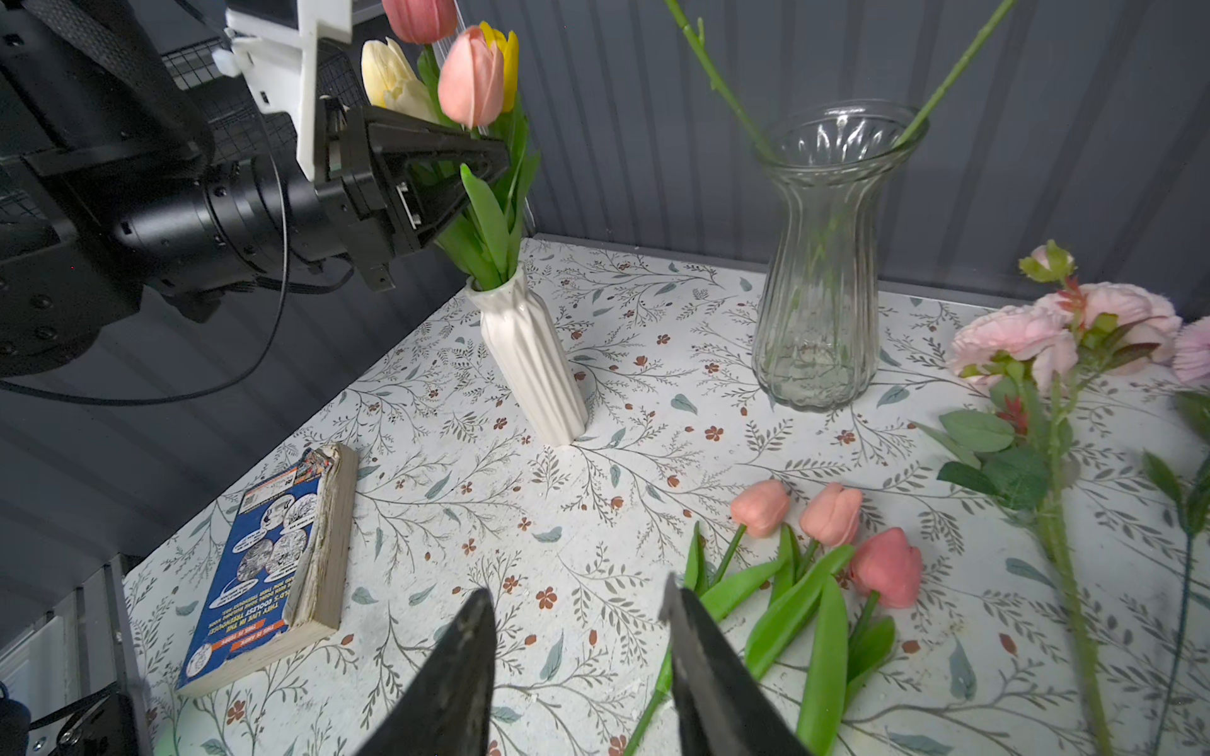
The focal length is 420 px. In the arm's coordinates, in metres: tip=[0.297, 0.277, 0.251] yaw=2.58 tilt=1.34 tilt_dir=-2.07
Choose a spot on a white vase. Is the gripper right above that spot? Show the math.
White vase: at (533, 366)
Where the gripper would land: below the image
Error right in the image ~ -0.084 m
Error up in the image ~ 0.242 m
Image right, in the arm's axes = (cos(yaw), sin(yaw)) = (cos(2.58), sin(2.58)) = (-0.846, 0.533)
Image up, in the arm's axes = (-sin(yaw), cos(yaw)) = (-0.533, -0.846)
Move = error right * image right + error up * image up = -0.084 * (-0.846, 0.533) + 0.242 * (-0.533, -0.846) = (-0.058, -0.250) m
Target = tip + move = (0.297, 0.277) + (-0.058, -0.250) = (0.239, 0.027) m
Distance to move = sqrt((-0.058)**2 + (-0.250)**2) = 0.257 m
Lined up (within 0.02 m)? 0.257 >= 0.02, so no
